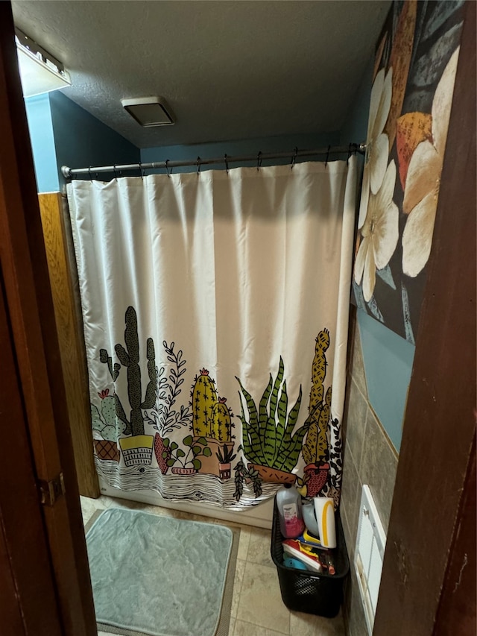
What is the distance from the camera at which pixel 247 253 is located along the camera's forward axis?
1.22m

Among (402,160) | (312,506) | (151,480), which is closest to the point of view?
(402,160)

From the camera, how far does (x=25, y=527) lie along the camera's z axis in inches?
22.3

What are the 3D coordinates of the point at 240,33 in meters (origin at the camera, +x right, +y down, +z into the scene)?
(0.01, -0.90, 0.90)

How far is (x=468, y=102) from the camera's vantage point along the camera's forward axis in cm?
32

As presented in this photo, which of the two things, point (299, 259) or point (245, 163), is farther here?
point (245, 163)

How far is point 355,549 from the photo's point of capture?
3.31ft

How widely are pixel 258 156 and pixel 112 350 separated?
3.74 feet

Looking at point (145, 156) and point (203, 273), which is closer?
point (203, 273)

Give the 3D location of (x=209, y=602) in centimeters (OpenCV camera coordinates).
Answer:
(-13, 121, 120)

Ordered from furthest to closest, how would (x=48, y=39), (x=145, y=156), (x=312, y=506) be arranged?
1. (x=145, y=156)
2. (x=312, y=506)
3. (x=48, y=39)

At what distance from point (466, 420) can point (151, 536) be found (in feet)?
5.62

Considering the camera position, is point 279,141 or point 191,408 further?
point 279,141

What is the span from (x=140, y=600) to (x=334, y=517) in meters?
0.91

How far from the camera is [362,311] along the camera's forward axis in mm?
1033

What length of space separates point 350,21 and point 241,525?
2.16 m

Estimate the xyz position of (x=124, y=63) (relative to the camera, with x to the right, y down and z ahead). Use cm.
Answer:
(-42, -94, 104)

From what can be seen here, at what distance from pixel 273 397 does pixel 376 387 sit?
0.56 metres

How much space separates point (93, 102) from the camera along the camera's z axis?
1356 millimetres

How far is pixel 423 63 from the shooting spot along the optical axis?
0.52 meters

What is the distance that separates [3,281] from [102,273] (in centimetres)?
98

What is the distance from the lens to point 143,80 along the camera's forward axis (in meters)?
1.15

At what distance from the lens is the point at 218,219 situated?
1.22 metres
